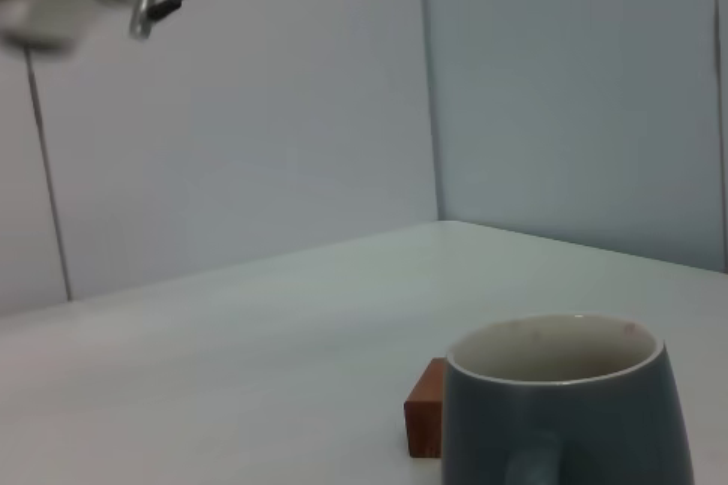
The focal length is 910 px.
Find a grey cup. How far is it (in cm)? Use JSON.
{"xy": [569, 449], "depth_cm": 29.5}
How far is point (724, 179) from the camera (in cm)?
75.1
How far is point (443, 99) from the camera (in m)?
1.02
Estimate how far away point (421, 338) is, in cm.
64.5
